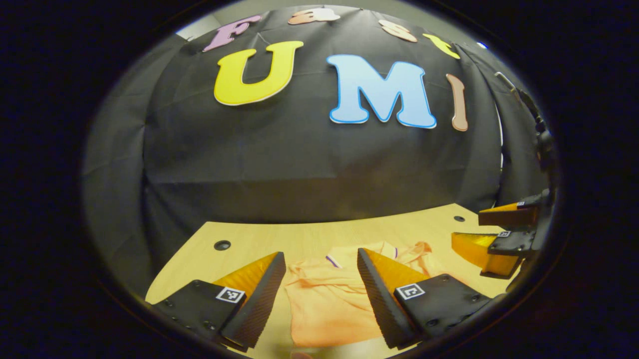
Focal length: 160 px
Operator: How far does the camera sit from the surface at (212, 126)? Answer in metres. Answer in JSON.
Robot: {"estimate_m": 0.427}
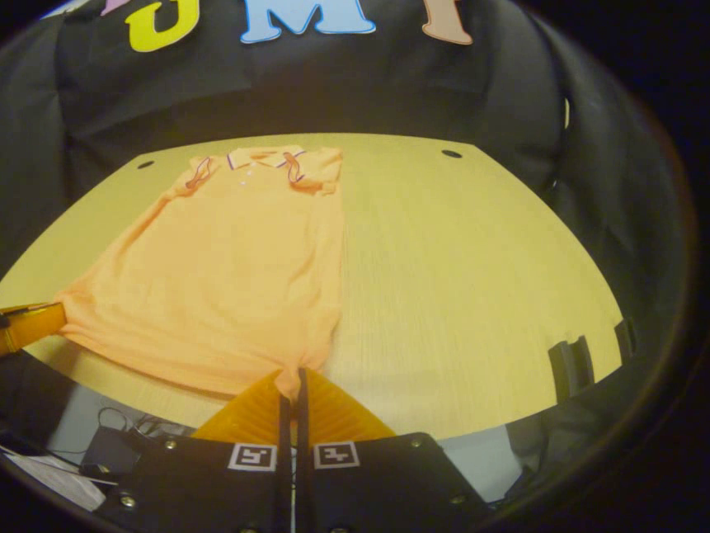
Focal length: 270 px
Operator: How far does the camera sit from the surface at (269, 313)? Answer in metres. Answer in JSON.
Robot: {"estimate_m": 0.214}
